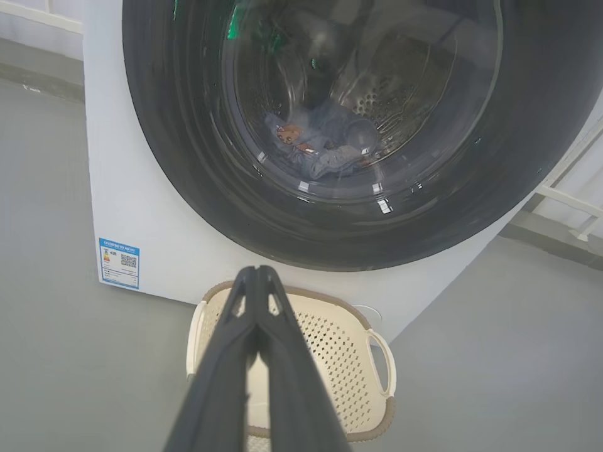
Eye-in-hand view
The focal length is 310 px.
Operator: Work out how far the spot at pixel (440, 373) is from the camera's viewpoint. Reply in plain English.
Robot: The camera is 702 mm from the spot at pixel (440, 373).
Operator: Pick the farther one: the spot at pixel (156, 118) or the spot at pixel (34, 232). Reply in plain English.
Robot: The spot at pixel (34, 232) is the farther one.
Operator: How far away from the viewer does the spot at pixel (155, 94) sit? Reply in plain English.
Robot: Roughly 329 mm.
